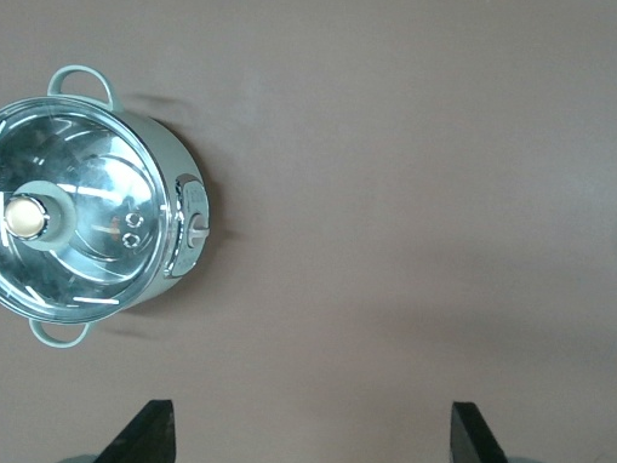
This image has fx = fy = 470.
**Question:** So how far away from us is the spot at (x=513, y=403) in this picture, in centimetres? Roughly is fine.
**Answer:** 61 cm

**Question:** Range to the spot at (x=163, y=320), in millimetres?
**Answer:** 661 mm

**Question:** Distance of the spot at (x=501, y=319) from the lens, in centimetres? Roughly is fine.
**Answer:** 61 cm

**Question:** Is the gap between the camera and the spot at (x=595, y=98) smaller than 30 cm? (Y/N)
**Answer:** N

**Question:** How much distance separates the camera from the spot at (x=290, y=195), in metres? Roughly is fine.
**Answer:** 0.62 m

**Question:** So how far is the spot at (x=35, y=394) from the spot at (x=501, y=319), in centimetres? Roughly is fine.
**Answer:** 67 cm

